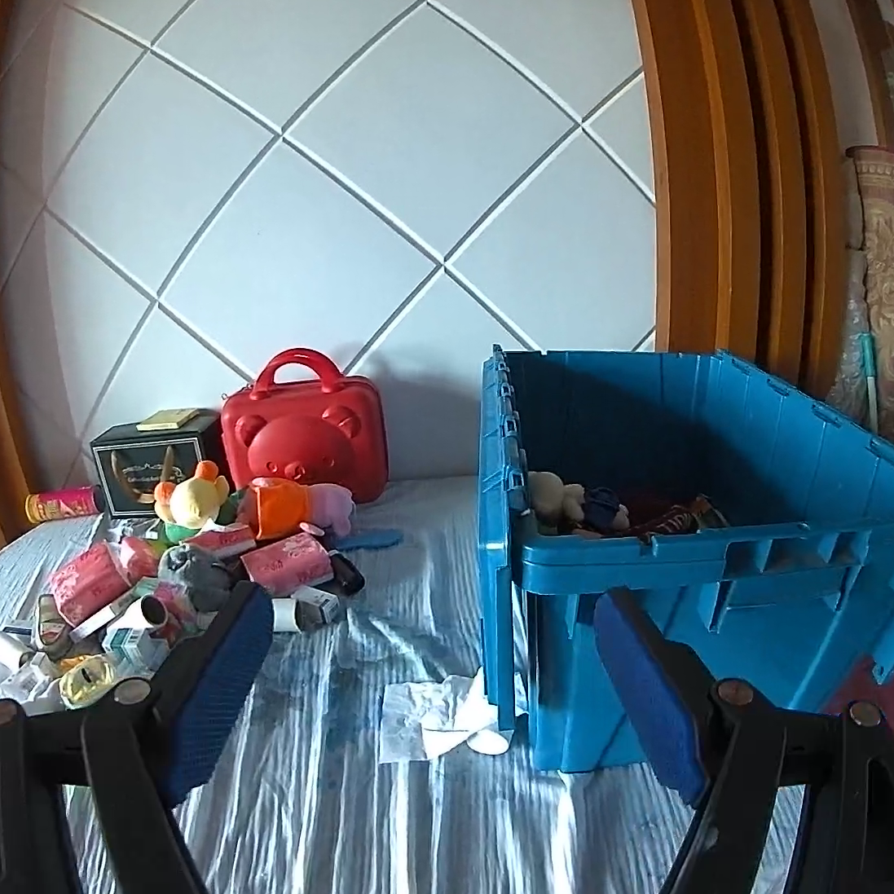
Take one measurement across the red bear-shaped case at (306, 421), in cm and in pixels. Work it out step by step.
Real span ≈ 29.6 cm
Edges: (222, 413), (384, 430)
Span in the image = √((384 - 222)² + (430 - 413)²) = 163 px
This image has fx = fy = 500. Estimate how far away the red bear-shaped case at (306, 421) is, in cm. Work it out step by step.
Depth = focal length · real span / span in the image = 500 · 29.6 / 163 = 90.8 cm
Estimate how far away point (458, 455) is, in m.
1.063
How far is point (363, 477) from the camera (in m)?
0.901
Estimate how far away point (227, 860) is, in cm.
31.2
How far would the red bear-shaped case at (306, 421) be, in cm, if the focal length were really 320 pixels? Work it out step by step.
Depth = focal length · real span / span in the image = 320 · 29.6 / 163 = 58.1 cm
